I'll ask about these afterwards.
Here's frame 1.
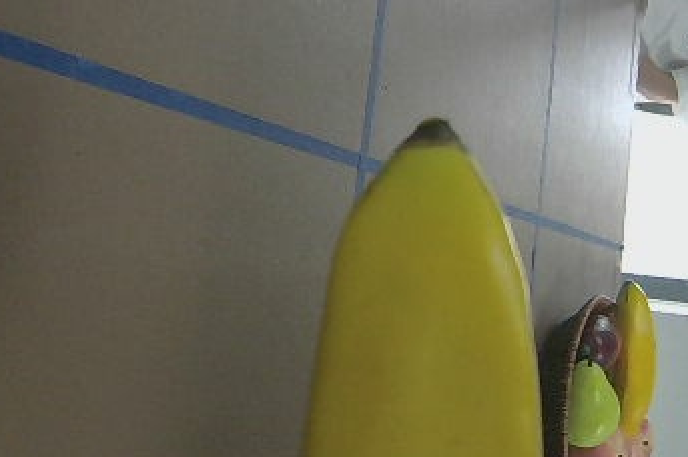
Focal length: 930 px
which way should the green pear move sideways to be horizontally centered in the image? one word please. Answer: left
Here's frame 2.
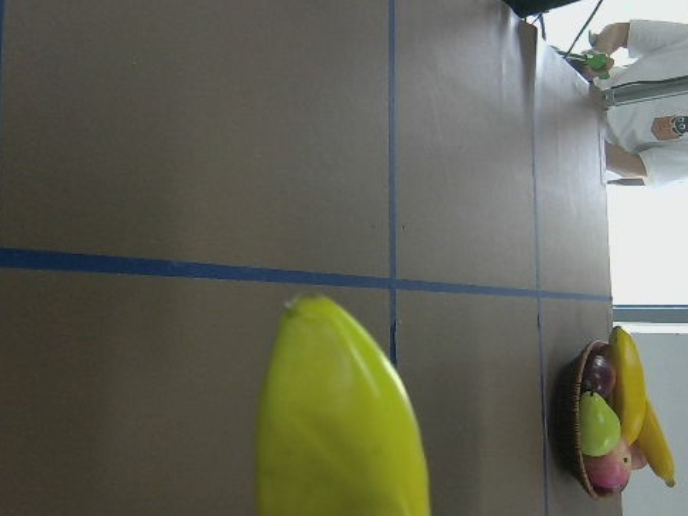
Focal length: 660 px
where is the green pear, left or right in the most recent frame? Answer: right
